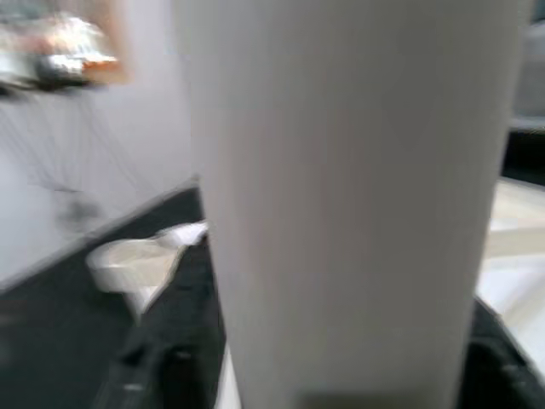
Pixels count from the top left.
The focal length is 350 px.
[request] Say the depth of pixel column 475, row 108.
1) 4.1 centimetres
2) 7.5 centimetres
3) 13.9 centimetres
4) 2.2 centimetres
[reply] 1
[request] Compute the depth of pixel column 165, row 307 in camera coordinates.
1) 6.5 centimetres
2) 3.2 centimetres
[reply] 1
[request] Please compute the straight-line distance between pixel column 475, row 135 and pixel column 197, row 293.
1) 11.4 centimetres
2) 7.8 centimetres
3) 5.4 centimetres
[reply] 3
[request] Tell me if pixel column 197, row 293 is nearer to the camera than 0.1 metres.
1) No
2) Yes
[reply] 2
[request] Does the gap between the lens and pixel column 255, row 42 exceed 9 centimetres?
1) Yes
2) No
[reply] 2
